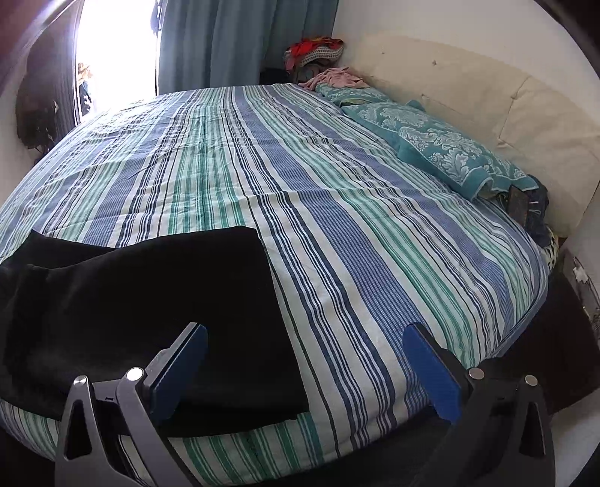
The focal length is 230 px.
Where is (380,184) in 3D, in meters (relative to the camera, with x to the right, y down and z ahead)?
(0.145, -0.135, 0.400)

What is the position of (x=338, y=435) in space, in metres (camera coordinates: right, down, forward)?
(0.027, 0.134, 0.133)

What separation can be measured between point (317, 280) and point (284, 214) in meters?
0.11

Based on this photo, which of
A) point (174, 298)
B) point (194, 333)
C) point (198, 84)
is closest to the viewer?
point (194, 333)

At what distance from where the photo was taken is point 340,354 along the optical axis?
175mm

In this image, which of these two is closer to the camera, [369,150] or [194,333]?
[194,333]

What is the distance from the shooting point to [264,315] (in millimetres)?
176

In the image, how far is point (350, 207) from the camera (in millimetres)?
323

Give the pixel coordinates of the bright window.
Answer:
[116, 53]

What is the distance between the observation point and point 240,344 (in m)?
0.16

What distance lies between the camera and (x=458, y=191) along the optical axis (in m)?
0.44

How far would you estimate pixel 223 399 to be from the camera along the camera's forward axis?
12.4 centimetres

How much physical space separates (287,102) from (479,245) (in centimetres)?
96.8

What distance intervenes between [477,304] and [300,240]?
0.24m

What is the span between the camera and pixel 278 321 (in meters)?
0.17

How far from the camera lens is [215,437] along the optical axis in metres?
0.11

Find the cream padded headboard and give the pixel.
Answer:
(487, 94)

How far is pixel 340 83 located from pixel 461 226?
113.2 cm

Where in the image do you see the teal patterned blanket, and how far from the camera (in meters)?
(442, 150), 0.435 meters
